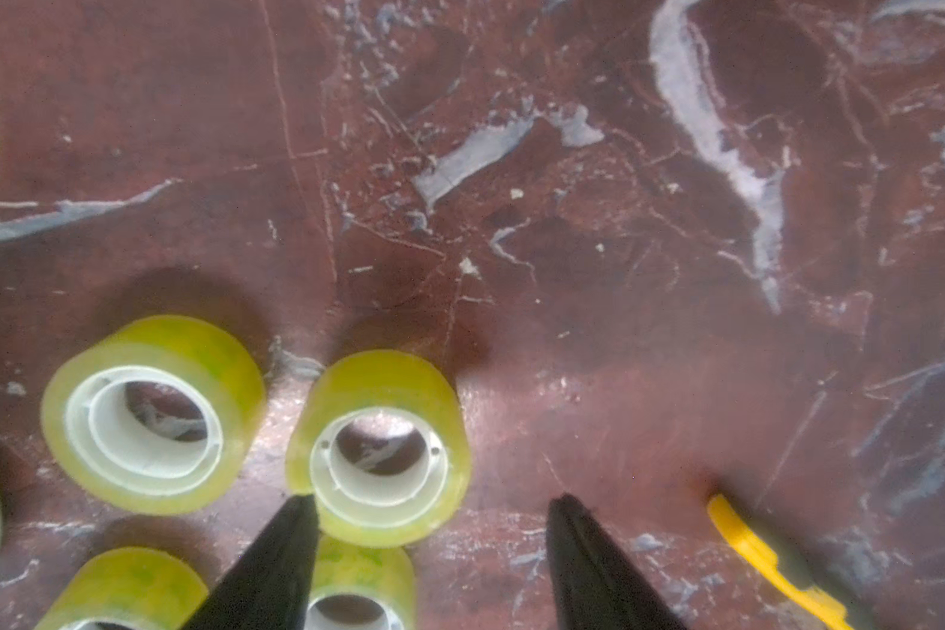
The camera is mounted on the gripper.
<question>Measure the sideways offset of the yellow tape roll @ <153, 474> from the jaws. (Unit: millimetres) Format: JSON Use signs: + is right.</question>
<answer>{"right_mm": -74}</answer>
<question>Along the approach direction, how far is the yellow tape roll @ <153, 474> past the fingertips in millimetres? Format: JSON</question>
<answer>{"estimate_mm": 11}</answer>
